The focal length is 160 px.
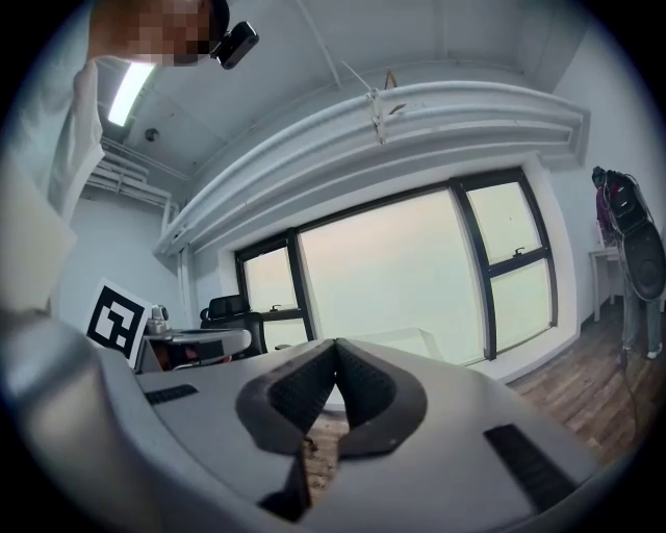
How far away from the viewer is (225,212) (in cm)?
130.0

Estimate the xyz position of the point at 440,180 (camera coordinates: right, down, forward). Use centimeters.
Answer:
(96.8, -74.8, 118.7)

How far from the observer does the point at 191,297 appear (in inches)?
68.09

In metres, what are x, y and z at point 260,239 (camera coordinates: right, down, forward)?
(-0.900, -0.264, 1.769)

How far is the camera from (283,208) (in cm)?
139.2

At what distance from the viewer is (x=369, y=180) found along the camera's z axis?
1.144 m

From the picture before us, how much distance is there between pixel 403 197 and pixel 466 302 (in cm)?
112.8

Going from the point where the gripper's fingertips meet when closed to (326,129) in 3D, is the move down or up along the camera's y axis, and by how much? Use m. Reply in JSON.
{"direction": "up", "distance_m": 0.860}

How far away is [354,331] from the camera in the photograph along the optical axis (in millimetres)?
1450

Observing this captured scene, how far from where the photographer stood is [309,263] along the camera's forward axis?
64.87 inches

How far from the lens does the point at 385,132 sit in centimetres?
85.4

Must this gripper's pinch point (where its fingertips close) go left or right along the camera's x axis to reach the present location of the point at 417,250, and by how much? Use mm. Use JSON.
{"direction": "right", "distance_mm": 751}

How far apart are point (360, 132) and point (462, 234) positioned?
3.951 feet

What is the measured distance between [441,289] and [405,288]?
0.333 metres

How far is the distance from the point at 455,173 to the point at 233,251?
2652mm

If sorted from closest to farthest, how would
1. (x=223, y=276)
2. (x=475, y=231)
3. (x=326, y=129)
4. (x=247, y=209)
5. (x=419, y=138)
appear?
1. (x=326, y=129)
2. (x=419, y=138)
3. (x=475, y=231)
4. (x=247, y=209)
5. (x=223, y=276)

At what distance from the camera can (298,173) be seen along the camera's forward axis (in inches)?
44.21

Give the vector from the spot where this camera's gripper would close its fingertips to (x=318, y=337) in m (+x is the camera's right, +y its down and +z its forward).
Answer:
(-0.164, 0.735, 1.417)

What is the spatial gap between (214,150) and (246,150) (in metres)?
0.749

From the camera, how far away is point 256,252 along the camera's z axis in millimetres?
1819

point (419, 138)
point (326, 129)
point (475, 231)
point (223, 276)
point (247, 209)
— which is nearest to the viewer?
point (326, 129)

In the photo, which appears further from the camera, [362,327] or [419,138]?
[362,327]

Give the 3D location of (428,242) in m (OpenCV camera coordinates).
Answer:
(0.839, -0.180, 1.291)

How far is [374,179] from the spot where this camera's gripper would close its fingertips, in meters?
1.282

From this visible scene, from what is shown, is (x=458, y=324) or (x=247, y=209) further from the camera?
(x=247, y=209)

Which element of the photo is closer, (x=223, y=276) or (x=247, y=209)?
(x=247, y=209)

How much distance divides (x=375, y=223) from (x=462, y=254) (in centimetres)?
86.5
